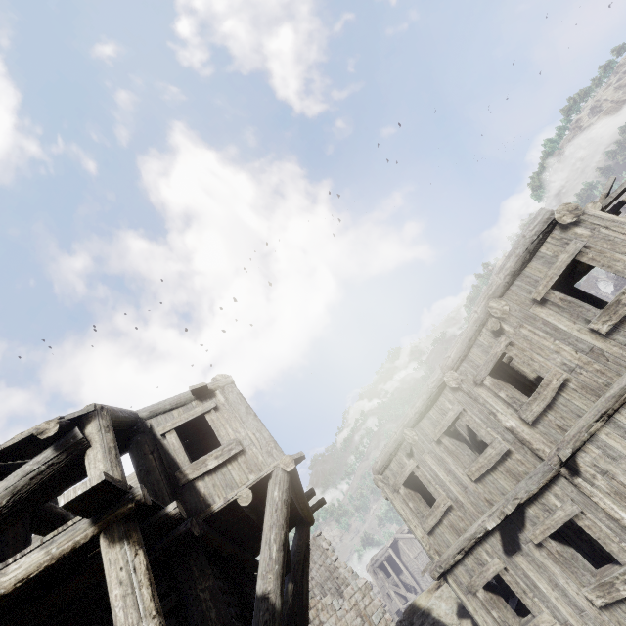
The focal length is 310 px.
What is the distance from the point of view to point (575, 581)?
249 inches

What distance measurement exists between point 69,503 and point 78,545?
650mm

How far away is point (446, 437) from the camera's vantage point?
27.4 feet

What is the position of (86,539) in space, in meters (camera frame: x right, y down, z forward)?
(-2.74, 2.74, 3.78)

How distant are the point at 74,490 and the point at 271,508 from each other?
344 cm

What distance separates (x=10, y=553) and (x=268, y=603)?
4669mm

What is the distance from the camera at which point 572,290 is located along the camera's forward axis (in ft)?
25.8

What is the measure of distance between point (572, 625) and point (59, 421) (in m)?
10.3

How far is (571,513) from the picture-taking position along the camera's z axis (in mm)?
6277

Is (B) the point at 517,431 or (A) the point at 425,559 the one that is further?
(A) the point at 425,559

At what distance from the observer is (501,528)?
24.2 ft

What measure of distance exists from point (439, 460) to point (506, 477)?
5.37 ft

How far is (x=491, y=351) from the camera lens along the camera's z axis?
24.2 feet

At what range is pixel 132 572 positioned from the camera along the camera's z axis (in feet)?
11.6

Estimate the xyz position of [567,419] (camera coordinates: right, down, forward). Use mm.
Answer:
(5196, 2164, 6383)

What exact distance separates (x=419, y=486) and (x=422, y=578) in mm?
41842

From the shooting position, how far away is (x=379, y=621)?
56.7 feet

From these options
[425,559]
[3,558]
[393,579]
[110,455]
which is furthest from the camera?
[393,579]

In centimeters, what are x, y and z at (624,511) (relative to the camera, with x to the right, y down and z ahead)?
(571, 363, 574)

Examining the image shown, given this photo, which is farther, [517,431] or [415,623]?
[415,623]

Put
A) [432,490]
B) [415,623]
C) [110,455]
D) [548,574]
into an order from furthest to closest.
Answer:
1. [415,623]
2. [432,490]
3. [548,574]
4. [110,455]

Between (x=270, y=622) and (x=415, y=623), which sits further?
(x=415, y=623)

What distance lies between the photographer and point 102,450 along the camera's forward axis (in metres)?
4.59
